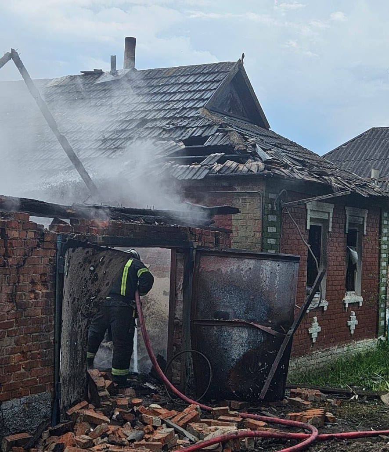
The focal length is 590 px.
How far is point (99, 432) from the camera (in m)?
5.57
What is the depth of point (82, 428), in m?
5.67
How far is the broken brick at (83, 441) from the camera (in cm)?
532.8
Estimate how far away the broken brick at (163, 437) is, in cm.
546.5
